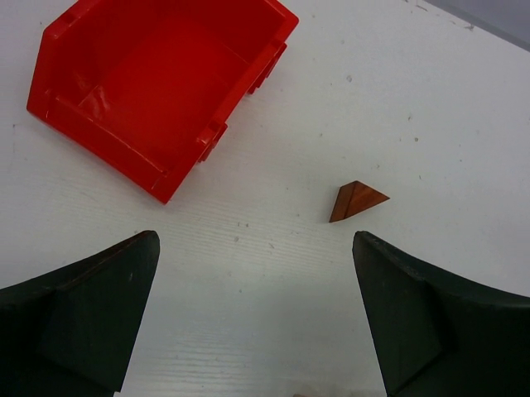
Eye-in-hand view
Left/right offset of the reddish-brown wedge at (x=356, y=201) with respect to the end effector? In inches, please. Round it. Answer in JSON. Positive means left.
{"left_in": -4}

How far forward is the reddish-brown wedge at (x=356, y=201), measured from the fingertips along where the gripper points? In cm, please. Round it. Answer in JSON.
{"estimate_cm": 12}

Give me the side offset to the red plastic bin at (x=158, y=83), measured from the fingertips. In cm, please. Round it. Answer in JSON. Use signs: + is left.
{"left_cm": 9}

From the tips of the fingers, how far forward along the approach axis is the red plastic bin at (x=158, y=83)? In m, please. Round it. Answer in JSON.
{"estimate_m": 0.19}

